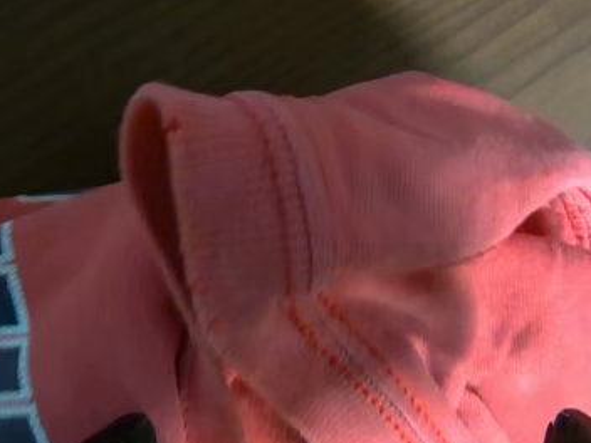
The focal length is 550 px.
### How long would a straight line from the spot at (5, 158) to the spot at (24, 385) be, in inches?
2.5

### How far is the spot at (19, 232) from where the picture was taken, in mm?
113

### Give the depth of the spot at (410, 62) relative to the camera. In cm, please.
16.8

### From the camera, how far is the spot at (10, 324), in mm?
106

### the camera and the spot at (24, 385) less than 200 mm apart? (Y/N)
Y

